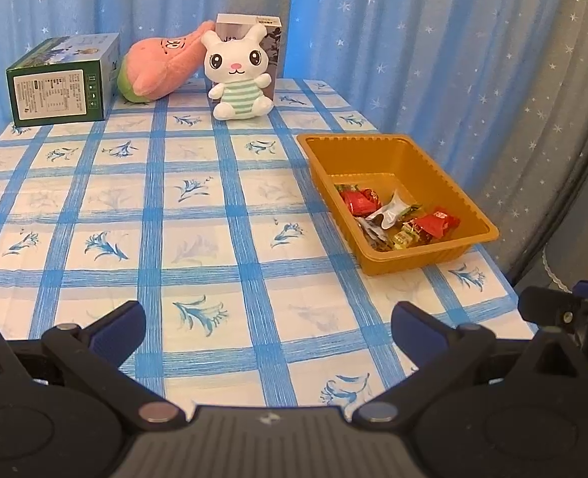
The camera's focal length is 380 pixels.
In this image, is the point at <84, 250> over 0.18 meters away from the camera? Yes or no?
yes
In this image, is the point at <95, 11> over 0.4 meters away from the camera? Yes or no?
yes
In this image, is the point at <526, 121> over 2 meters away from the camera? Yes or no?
no
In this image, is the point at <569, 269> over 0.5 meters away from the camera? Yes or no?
yes
